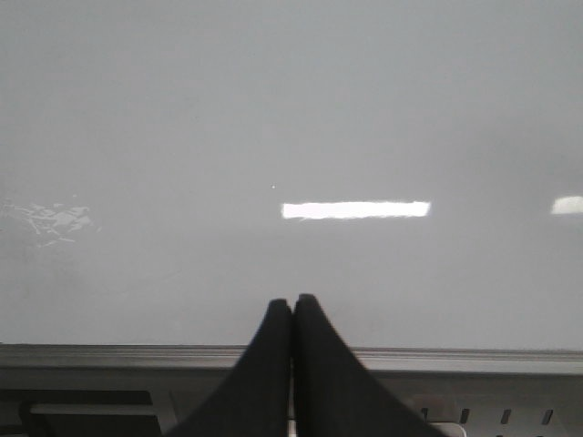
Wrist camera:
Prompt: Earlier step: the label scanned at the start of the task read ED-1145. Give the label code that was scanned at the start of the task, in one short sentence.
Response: The scanned label code was ED-1145.

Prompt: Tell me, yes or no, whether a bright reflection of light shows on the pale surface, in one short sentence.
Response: Yes, a bright reflection shows on the pale surface.

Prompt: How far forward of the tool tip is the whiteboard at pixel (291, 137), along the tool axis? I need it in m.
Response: 0.264m

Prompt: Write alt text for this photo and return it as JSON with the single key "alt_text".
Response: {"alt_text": "A glossy pale grey surface with bright light reflections and a metallic strip along its lower edge, with a dark pointed shape in the foreground."}

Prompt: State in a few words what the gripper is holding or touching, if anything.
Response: Nothing that can be seen

